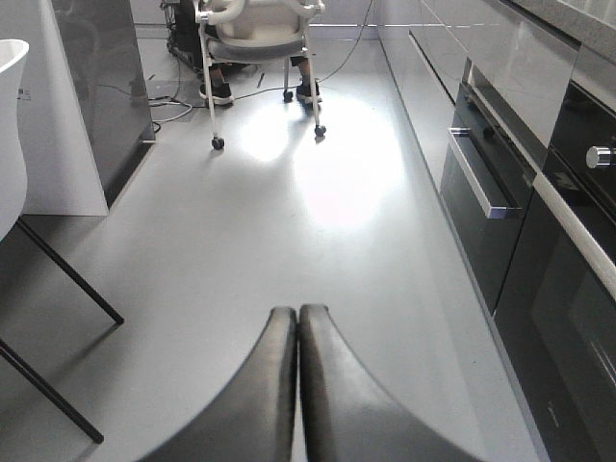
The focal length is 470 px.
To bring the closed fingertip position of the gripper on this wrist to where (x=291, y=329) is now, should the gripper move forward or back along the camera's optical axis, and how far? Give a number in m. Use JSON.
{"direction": "back", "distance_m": 0.020}

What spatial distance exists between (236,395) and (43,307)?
5.031ft

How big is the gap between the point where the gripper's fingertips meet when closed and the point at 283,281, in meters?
1.376

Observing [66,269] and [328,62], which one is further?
[328,62]

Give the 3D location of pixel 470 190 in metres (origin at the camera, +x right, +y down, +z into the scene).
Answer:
(0.509, -0.061, 1.402)

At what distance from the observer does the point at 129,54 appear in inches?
79.13

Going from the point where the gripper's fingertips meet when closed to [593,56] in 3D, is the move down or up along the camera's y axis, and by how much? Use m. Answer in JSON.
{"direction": "up", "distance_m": 0.266}

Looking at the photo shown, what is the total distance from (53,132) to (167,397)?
989 millimetres

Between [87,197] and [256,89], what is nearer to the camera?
[87,197]

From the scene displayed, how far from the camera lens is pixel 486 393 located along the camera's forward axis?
1.145m

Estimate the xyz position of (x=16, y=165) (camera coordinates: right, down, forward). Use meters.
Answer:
(-0.530, -0.087, 0.908)

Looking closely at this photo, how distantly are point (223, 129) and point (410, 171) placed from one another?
0.980m

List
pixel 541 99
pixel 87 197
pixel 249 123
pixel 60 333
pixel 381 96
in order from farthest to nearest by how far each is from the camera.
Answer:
pixel 381 96
pixel 249 123
pixel 87 197
pixel 60 333
pixel 541 99

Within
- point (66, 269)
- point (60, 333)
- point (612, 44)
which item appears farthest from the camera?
point (60, 333)

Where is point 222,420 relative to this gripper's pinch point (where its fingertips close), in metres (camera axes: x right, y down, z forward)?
(-0.011, 0.000, -0.051)

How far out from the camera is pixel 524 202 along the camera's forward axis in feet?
3.377

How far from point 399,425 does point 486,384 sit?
1.248m

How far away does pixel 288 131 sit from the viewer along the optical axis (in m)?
2.407

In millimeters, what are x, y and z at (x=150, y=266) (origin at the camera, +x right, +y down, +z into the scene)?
(-475, 180, 1552)

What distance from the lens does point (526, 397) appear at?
1.058 meters

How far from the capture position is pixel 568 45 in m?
0.802

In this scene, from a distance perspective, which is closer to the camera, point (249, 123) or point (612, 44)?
point (612, 44)

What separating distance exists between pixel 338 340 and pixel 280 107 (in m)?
2.645

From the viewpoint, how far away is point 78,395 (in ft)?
3.796

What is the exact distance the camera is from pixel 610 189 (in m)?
0.718

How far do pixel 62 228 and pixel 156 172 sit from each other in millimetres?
468

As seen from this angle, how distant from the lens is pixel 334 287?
57.41 inches
